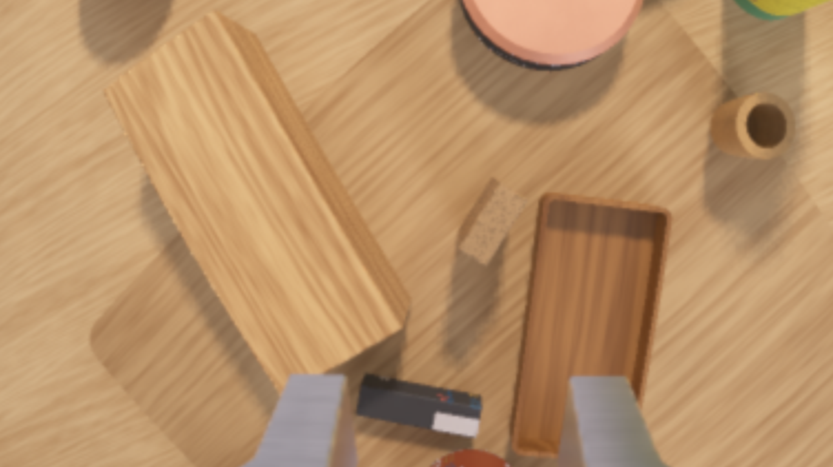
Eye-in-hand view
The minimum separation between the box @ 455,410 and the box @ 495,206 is 7.5 cm.
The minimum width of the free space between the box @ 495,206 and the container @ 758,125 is 10.2 cm.
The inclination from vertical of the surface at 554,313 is 90°.
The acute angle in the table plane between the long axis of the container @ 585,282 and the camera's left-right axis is 84°.
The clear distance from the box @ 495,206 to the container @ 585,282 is 1.3 cm.
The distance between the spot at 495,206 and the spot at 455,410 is 11.3 cm.
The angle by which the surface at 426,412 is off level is 0°.
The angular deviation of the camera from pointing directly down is 7°.
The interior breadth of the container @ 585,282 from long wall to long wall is 5.7 cm.
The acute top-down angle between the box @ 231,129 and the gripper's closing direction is 59°.
